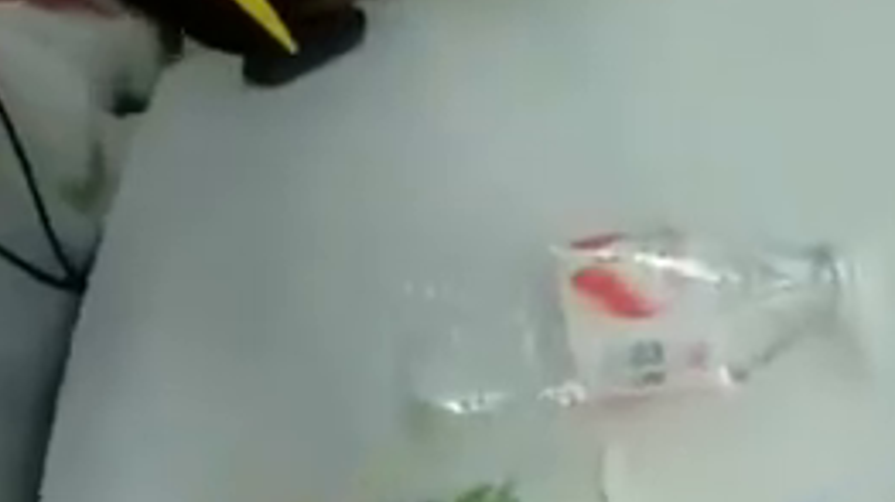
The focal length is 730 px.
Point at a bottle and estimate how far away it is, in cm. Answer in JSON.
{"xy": [633, 315], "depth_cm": 23.2}
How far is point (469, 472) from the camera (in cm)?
25.4
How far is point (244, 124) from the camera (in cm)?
46.6
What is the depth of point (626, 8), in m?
0.49
